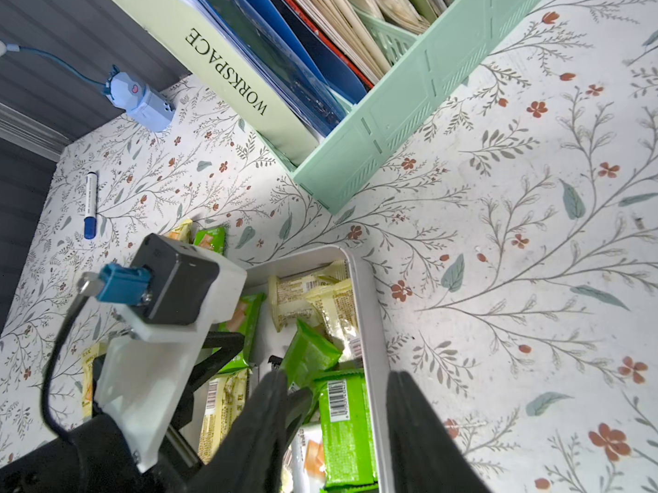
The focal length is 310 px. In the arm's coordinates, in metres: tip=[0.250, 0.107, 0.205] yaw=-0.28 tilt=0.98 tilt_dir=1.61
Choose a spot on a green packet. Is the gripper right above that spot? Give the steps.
Green packet: pixel (345, 415)
Going straight down, the gripper lands at: (442, 377)
Error right in the image ≈ -0.066 m
Error up in the image ≈ -0.024 m
Image right, in the arm's axes = (cos(yaw), sin(yaw)) = (cos(-0.28), sin(-0.28)) = (0.961, -0.276)
Image up, in the arm's axes = (-sin(yaw), cos(yaw)) = (0.276, 0.961)
Move = error right * image right + error up * image up = -0.066 * (0.961, -0.276) + (-0.024) * (0.276, 0.961) = (-0.070, -0.005) m
Target = tip + move = (0.250, 0.107) + (-0.070, -0.005) = (0.180, 0.102) m
Length of the move = sqrt((-0.070)^2 + (-0.005)^2) = 0.070 m
Lined up (within 0.02 m)? 0.070 >= 0.02, so no
